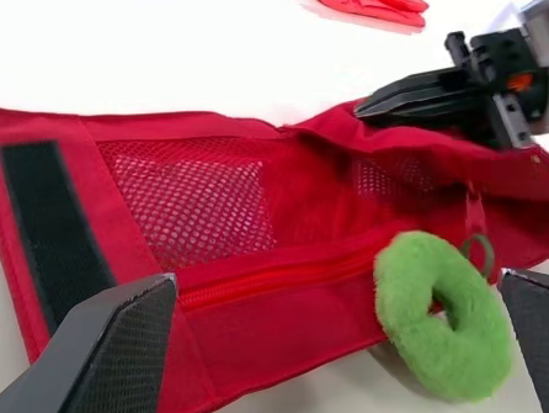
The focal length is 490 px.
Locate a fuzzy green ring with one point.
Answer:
(449,356)

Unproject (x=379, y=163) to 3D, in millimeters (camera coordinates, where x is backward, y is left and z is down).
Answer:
(-264, -57, -23)

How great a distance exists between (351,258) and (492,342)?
0.227ft

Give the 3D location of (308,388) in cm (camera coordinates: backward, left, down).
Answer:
(-18.0, -1.3, 7.0)

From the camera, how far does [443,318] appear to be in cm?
20.4

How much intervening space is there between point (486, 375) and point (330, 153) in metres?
0.148

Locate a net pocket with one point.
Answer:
(188, 197)

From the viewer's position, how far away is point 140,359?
0.268 ft

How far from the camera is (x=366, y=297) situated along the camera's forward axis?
0.679ft

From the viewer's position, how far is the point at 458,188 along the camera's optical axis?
25.3 centimetres

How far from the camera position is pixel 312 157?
276 mm

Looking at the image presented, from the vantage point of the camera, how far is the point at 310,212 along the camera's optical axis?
241mm

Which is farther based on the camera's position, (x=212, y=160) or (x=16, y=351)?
(x=212, y=160)

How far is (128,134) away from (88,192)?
0.052m

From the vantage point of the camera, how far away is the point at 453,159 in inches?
9.46

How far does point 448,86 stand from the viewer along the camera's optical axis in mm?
276

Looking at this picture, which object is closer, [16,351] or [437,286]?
[16,351]

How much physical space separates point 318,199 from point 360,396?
103mm
